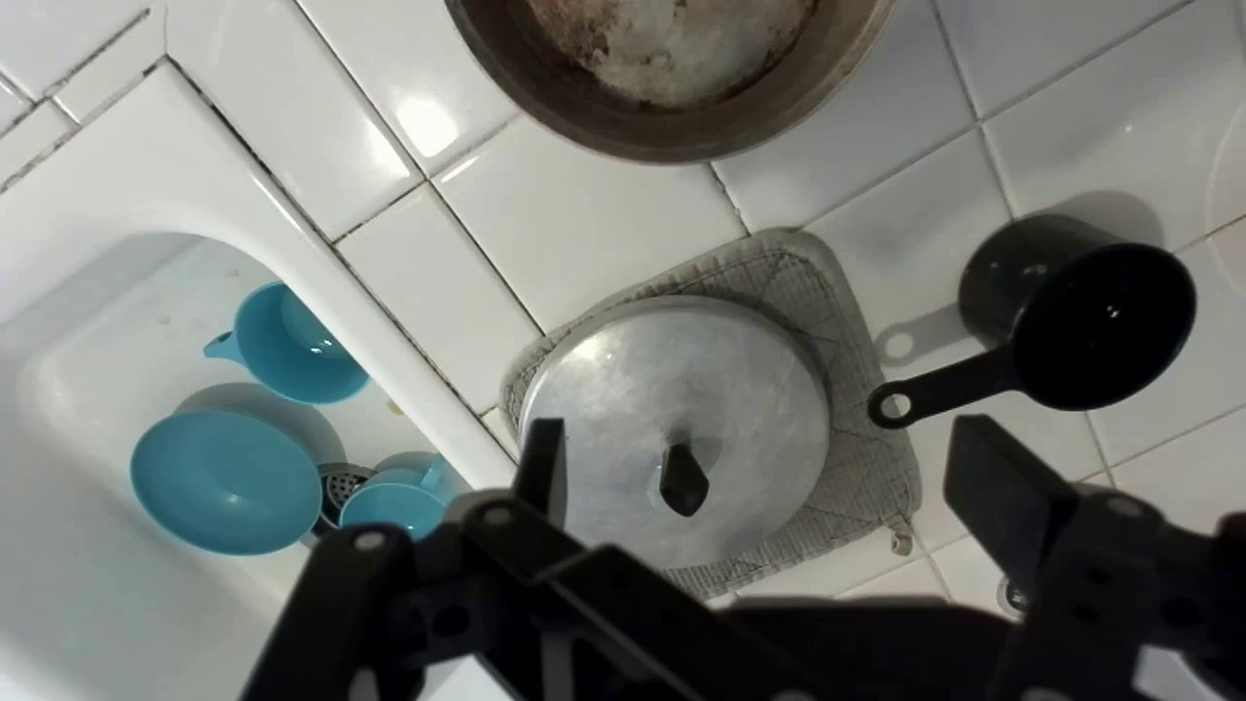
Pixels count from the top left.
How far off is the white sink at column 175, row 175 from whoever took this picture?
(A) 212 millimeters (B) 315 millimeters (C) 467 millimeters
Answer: B
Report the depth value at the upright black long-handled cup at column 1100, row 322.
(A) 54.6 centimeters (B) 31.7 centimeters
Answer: B
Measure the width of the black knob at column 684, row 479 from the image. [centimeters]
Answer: 2.2 centimeters
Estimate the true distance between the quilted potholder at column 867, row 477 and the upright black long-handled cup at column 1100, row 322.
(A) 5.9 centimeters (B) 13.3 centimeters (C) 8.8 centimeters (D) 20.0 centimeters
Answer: B
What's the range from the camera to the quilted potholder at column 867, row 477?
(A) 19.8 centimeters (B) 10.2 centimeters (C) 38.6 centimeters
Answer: C
